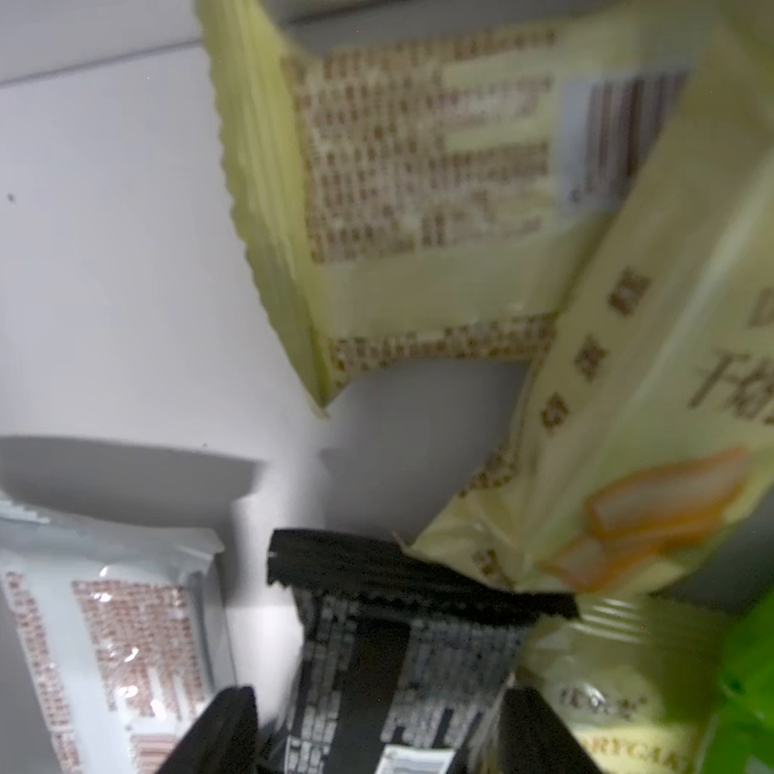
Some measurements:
EE-frame delta to the black packet located at [402, 650] - right by 0.1 in; up by 0.7 in; back by 0.0 in
